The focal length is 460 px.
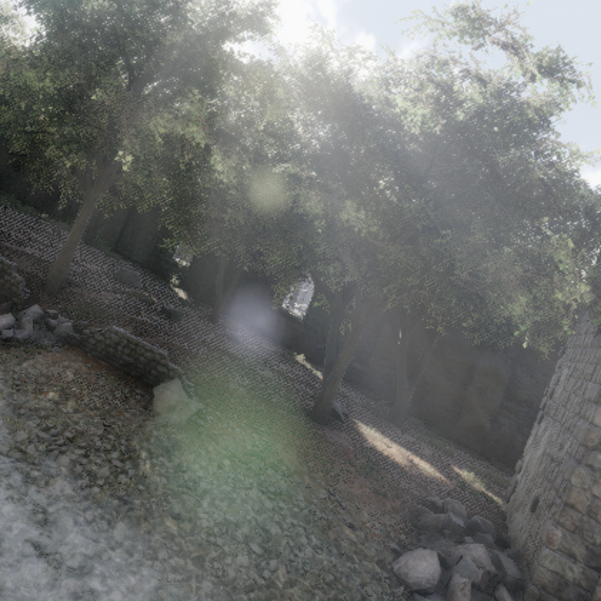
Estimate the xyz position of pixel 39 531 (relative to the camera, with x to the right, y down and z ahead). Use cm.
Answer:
(-411, 356, 727)

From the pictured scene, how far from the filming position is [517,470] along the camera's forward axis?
15.2 meters

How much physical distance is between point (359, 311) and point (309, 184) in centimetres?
420

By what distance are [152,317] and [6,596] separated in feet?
35.8

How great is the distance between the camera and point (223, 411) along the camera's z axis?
1230 cm

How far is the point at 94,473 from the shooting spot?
28.7ft

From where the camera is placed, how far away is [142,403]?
1124 centimetres

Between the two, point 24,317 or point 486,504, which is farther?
point 486,504

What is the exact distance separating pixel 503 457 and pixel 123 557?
20.0 meters

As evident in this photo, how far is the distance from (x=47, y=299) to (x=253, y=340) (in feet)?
34.3

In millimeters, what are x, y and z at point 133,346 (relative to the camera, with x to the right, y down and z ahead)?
(-4526, 1178, 12143)

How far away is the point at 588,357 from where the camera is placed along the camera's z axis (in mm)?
12265

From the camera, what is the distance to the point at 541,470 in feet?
41.4

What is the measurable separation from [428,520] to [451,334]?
44.6 ft

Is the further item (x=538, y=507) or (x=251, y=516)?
(x=538, y=507)

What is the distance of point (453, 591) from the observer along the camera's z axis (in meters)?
9.72

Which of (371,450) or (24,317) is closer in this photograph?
(24,317)

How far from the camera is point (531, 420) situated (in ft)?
75.4

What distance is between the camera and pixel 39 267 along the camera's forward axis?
626 inches

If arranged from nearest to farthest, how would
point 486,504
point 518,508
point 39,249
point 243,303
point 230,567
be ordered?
point 230,567 < point 518,508 < point 486,504 < point 39,249 < point 243,303

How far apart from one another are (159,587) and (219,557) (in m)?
1.24

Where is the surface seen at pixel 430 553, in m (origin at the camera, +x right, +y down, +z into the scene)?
(2.57, 5.05, 10.26)

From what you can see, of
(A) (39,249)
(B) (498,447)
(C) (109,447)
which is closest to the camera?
(C) (109,447)
